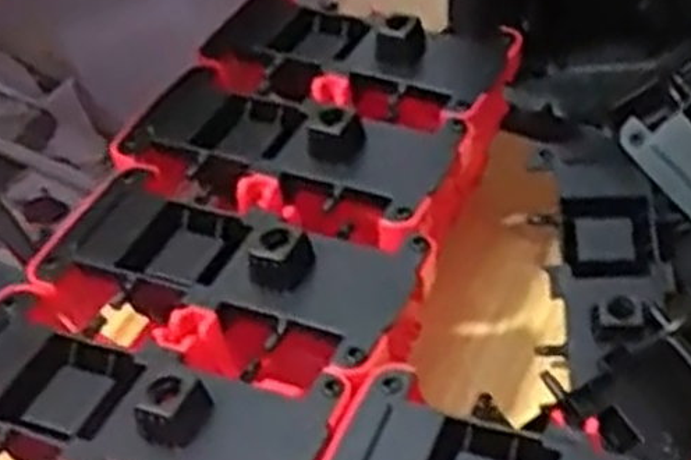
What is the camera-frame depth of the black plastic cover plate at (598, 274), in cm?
50.6
